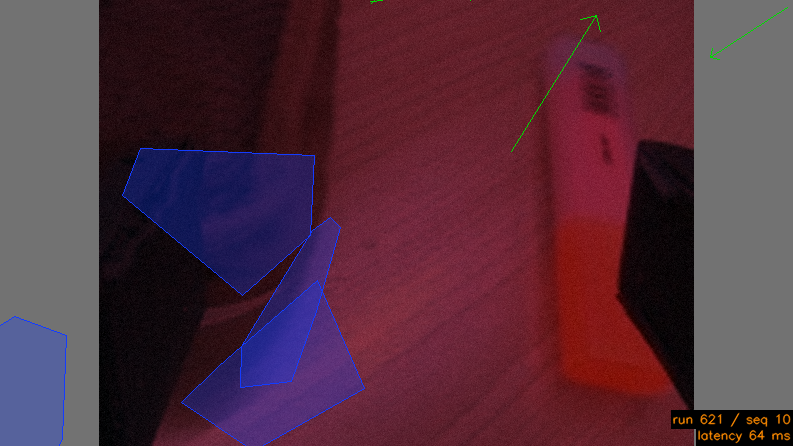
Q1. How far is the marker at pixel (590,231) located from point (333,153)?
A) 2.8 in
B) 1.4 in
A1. A

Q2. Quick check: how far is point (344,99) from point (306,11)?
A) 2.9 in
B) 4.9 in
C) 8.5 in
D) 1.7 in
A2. D

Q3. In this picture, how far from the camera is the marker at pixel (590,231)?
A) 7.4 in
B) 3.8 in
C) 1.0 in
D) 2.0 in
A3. A

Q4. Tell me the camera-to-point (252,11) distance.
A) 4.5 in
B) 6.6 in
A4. B

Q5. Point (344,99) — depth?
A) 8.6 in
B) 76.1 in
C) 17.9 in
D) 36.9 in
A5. A

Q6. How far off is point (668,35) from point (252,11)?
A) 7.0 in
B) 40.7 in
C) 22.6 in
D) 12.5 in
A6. A

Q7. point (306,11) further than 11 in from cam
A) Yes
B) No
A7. B

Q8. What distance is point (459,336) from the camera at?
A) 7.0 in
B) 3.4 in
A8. A

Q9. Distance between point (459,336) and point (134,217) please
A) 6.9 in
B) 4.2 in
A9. B

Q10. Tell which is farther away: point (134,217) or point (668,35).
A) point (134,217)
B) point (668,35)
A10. B

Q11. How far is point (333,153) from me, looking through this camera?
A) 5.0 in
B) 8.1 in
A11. B

